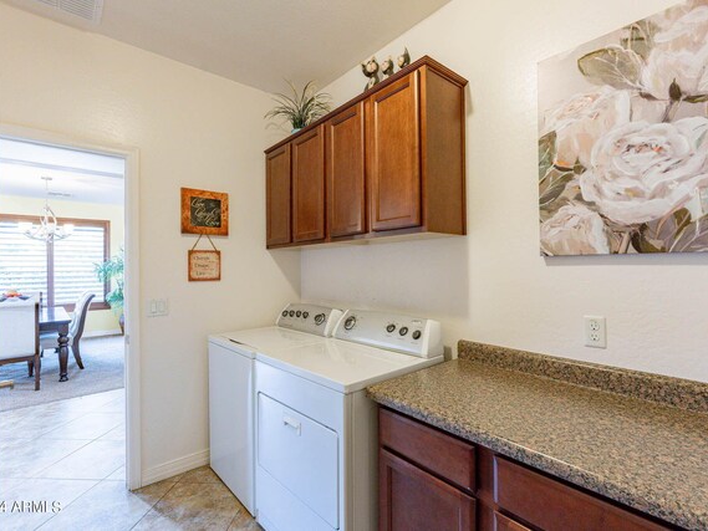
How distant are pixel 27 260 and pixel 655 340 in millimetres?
7876

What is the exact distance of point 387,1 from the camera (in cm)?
180

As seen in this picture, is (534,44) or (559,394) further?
(534,44)

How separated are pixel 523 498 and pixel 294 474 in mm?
1009

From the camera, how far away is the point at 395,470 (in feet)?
4.18

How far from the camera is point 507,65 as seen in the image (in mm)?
1562

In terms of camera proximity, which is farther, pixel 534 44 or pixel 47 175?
pixel 47 175

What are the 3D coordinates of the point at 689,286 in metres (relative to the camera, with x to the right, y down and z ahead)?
(1.07, 0.07, 1.10)

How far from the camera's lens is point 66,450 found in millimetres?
2657

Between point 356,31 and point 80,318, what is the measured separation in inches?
187

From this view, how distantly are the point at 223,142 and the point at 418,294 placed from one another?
5.63 feet

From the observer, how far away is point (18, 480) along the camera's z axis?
2285 millimetres

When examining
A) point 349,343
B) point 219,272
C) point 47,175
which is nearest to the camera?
point 349,343

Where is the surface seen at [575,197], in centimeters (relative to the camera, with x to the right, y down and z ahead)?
(84, -26, 133)

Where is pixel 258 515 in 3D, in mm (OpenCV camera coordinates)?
(-483, 1272, 1857)

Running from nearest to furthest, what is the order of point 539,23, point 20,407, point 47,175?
point 539,23 < point 20,407 < point 47,175

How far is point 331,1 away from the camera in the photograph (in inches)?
71.6

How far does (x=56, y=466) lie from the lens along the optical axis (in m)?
2.44

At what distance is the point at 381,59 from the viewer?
2.20m

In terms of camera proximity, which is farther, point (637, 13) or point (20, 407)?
point (20, 407)

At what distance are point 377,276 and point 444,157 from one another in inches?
34.0

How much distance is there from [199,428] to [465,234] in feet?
6.95

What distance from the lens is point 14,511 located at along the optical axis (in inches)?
78.5
